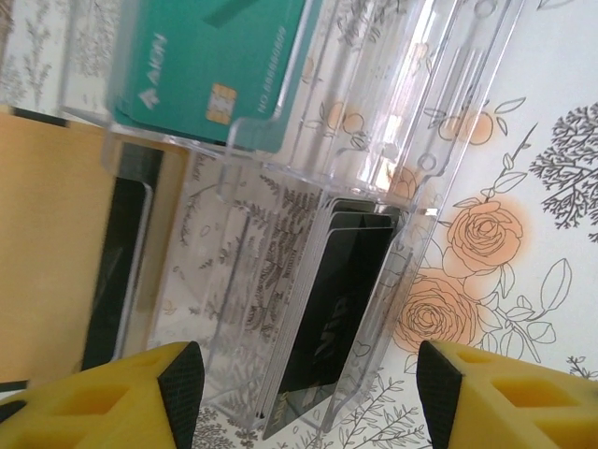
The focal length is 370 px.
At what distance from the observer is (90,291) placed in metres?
0.119

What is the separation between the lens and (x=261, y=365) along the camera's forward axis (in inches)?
7.91

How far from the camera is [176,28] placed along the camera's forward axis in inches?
3.67

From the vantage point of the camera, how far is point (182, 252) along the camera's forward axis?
0.222 metres

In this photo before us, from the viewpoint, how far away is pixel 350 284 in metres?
0.137

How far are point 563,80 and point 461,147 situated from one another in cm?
4.0

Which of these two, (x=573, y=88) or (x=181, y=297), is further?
(x=181, y=297)

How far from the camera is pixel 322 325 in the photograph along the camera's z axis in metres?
0.133

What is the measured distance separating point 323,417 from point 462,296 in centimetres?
9.4

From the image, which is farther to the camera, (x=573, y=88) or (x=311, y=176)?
(x=311, y=176)

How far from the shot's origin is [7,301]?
10.0 cm

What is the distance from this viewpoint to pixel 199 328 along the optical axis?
0.220 metres

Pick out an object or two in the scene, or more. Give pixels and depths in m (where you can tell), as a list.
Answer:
- clear rack (374,140)
- floral-print table covering (523,234): 0.139 m
- clear acrylic organizer (280,243)
- black card (336,299): 0.134 m

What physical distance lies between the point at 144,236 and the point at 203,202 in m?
0.091

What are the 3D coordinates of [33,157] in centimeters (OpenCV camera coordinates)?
(-7.0, -1.7, 9.3)

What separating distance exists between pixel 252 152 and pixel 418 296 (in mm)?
95

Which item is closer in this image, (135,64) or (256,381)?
(135,64)

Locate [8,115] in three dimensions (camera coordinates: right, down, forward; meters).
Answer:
(-0.075, -0.028, 0.092)
